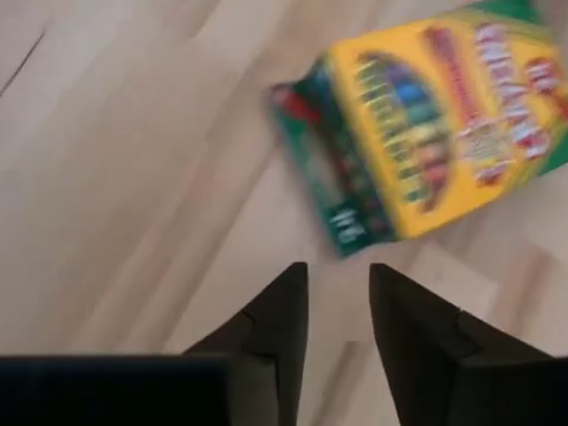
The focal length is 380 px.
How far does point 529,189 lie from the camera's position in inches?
7.01

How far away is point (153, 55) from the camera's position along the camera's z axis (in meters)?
0.15

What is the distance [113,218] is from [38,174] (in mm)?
28

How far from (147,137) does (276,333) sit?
4.10 inches

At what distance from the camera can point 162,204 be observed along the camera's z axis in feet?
0.47

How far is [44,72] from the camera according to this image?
140 mm

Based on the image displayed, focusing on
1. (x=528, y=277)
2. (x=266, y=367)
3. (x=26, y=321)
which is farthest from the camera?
(x=528, y=277)

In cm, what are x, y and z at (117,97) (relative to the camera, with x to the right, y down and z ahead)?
(-6.1, -4.2, 14.4)

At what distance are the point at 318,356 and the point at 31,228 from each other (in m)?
0.11

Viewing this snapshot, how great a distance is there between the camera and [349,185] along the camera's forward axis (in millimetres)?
151

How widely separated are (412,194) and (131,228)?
10.1cm

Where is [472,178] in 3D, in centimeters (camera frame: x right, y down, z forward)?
(7.0, -1.3, 13.9)

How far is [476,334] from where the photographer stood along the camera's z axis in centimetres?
6.3

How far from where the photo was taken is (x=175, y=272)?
5.57 inches

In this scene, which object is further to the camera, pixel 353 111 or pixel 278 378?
pixel 353 111

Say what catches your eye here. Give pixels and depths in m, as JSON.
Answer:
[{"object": "yellow-green crayon box", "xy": [433, 124], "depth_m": 0.137}]

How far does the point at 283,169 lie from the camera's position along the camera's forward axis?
0.505ft
